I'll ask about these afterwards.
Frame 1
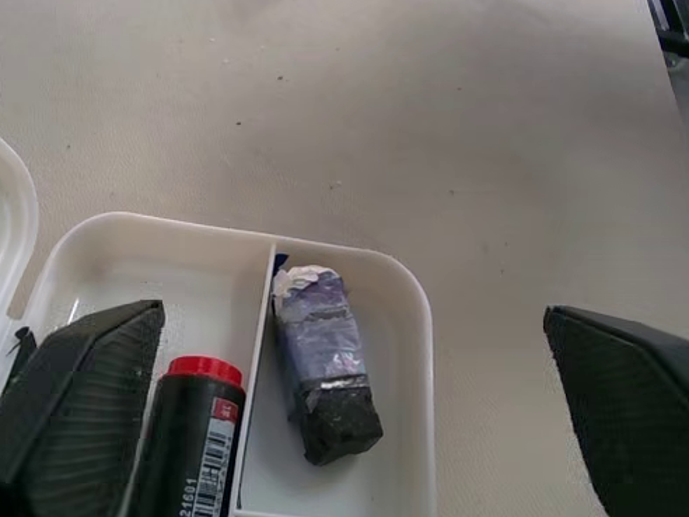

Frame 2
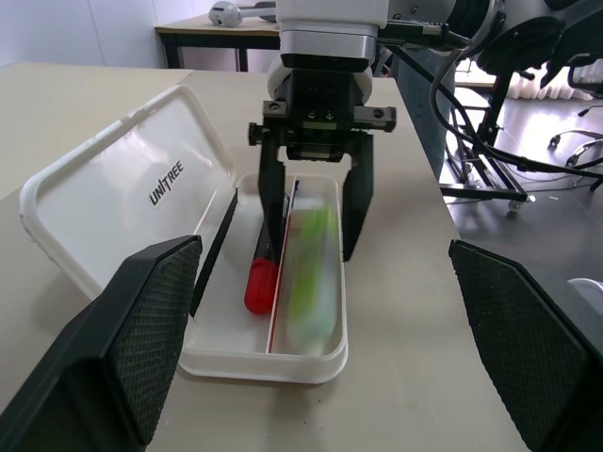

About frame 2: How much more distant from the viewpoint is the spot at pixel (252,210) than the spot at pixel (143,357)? ~23.7 cm
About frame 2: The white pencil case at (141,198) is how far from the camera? ~20.3 cm
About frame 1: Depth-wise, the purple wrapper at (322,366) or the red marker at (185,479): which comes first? The red marker
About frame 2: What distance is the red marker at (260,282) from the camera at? ~21.4 cm
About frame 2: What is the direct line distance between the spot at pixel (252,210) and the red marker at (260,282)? ~10.1 cm
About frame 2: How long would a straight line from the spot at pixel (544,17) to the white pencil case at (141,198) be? ~30.0 cm
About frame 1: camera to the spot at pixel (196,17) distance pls ~20.3 cm
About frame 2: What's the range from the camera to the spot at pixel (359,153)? ~21.5 cm
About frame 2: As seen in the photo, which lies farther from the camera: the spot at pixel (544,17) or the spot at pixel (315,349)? The spot at pixel (544,17)
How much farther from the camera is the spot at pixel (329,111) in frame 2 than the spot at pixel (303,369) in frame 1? 7.1 cm
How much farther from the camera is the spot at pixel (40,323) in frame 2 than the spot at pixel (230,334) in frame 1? 6.5 cm
